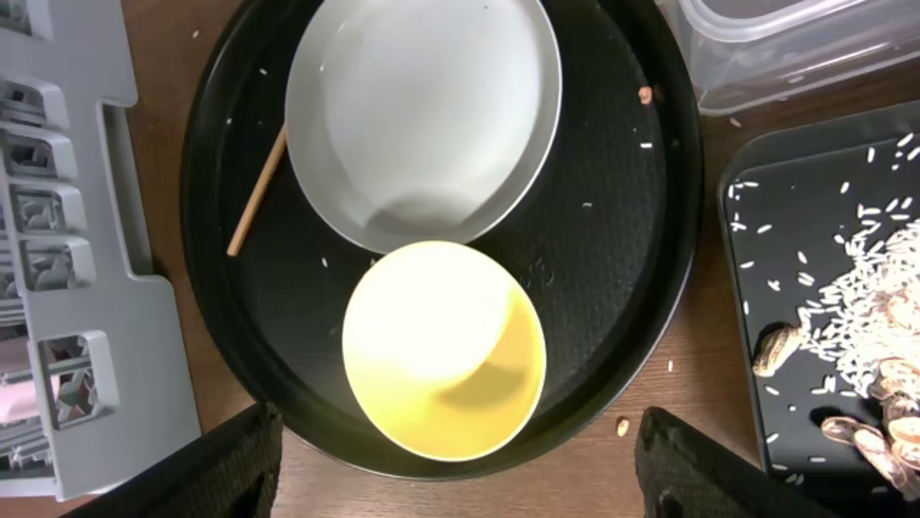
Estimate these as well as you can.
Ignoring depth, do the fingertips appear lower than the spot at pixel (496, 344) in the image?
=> Yes.
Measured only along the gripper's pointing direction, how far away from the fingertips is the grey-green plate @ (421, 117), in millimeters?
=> 240mm.
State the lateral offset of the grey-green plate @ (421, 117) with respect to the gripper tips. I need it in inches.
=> Left by 0.9in.
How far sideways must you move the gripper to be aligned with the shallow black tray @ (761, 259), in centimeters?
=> Right by 15.4cm.
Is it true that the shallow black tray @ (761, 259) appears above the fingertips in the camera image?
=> Yes.
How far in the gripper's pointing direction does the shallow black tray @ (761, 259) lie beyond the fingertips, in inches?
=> 5.6in.
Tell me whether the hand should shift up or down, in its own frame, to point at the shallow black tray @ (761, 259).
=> Down.
